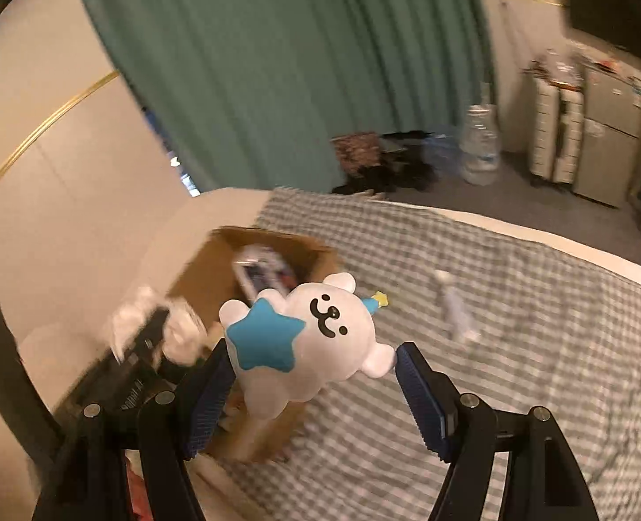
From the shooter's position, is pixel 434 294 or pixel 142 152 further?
pixel 142 152

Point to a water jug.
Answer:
[480,148]

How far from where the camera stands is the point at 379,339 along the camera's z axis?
14.83 inches

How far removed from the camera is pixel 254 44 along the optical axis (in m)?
0.919

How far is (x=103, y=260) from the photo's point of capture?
65.4cm

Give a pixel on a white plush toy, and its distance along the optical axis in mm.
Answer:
(314, 334), 109 mm

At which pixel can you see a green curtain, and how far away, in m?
[296,77], 1.151 m

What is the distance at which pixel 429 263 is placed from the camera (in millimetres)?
416

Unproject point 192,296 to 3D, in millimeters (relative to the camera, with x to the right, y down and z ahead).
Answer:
(-204, 56, 402)

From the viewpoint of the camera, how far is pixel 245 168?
1.109 meters

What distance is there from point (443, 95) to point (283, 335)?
2.098 m

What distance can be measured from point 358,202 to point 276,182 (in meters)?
0.826

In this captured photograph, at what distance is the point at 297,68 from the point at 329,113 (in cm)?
43.3

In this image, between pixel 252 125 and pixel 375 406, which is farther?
pixel 252 125

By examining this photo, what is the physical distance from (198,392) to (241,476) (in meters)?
0.348

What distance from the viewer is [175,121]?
795 millimetres

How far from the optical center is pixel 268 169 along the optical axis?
3.947 ft

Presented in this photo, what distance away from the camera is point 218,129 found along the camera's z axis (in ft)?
3.116

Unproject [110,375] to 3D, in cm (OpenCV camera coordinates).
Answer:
(-15.5, 8.2, 14.4)

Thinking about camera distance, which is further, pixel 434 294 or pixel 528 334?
pixel 434 294

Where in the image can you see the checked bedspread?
(517, 329)
